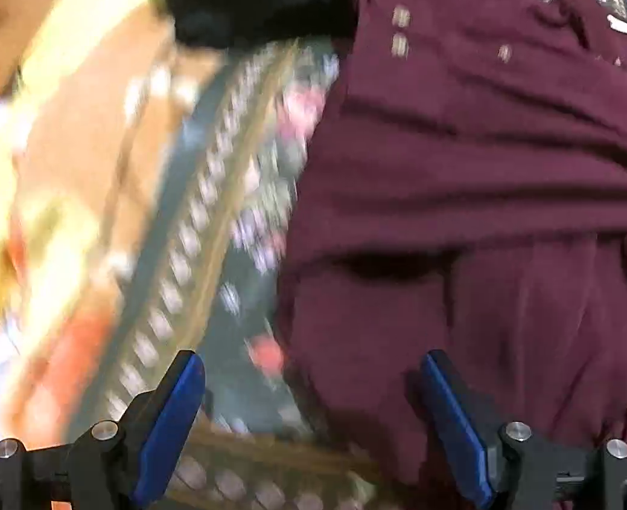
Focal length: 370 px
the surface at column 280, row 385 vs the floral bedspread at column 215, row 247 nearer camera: the surface at column 280, row 385
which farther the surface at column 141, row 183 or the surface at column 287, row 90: the surface at column 287, row 90
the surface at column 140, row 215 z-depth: 20.7 cm
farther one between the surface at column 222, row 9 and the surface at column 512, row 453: the surface at column 222, row 9
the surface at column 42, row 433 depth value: 13.7 cm
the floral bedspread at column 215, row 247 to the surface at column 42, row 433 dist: 14.3 cm
